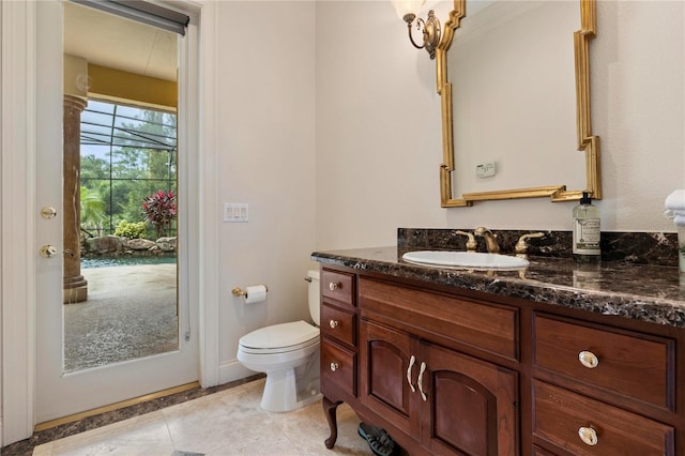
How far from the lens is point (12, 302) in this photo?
5.09 ft

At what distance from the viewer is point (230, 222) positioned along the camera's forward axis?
2156mm

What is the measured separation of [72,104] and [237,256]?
122 cm

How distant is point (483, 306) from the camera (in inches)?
33.7

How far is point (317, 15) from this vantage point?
2.54 metres

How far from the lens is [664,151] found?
1005mm

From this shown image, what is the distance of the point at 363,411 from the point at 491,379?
2.02 ft

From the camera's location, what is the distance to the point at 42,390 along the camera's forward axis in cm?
168

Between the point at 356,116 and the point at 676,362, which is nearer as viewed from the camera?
the point at 676,362

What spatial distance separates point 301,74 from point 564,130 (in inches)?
74.2

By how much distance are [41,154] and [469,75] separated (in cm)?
215

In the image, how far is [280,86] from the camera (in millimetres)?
2389

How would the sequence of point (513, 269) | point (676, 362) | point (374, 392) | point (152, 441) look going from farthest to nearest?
1. point (152, 441)
2. point (374, 392)
3. point (513, 269)
4. point (676, 362)

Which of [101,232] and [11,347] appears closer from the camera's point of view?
[11,347]

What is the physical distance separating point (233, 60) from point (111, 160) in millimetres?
977

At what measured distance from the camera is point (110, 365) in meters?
1.86

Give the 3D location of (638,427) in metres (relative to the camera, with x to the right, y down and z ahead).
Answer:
(0.55, 0.37, 0.61)

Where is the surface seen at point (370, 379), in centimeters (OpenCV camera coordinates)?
(11, 57, 124)

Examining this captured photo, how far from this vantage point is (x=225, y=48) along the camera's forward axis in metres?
2.12

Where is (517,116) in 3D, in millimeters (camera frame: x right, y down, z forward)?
(724, -463, 1365)

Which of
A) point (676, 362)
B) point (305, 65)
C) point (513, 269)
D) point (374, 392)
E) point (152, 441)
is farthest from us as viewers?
point (305, 65)

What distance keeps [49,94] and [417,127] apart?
192 centimetres
